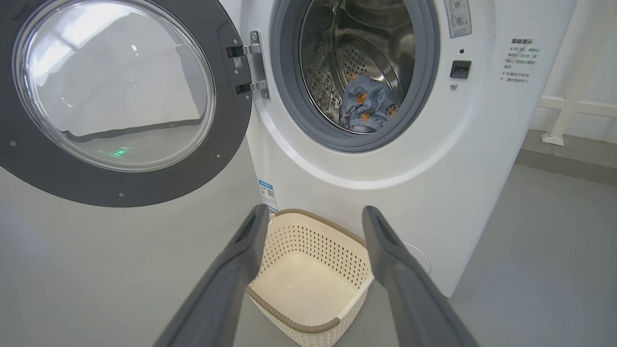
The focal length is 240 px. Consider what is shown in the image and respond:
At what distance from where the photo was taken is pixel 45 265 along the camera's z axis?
656 millimetres

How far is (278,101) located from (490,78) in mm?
395

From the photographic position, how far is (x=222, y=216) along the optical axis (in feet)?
2.569

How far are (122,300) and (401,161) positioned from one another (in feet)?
2.342

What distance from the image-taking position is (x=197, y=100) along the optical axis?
0.447 metres

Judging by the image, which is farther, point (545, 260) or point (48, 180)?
point (545, 260)

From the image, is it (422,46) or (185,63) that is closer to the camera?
(422,46)

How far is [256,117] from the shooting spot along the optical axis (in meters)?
0.586

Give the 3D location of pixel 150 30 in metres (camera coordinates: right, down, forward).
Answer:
(-0.242, -0.224, 0.351)

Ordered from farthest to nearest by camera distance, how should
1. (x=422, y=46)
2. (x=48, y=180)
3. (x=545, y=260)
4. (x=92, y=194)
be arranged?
(x=545, y=260) > (x=92, y=194) > (x=48, y=180) > (x=422, y=46)

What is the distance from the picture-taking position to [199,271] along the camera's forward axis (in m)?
0.607

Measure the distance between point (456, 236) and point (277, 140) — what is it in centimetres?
42.1

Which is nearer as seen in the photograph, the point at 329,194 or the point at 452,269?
the point at 452,269

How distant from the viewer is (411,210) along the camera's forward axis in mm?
431

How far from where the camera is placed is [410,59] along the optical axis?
635 mm

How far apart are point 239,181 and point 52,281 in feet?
1.987

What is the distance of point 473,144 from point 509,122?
4.8 cm

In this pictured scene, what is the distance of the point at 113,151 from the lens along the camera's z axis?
36.9 centimetres

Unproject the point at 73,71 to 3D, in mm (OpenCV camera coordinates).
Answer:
(-331, -146, 315)

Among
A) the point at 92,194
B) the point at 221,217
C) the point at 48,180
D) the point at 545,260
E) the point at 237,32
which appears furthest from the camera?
the point at 221,217

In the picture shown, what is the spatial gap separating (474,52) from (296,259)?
0.553 m

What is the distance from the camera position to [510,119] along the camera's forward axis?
279 millimetres

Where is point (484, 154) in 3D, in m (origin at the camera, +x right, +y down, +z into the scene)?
(0.242, -0.027, 0.315)
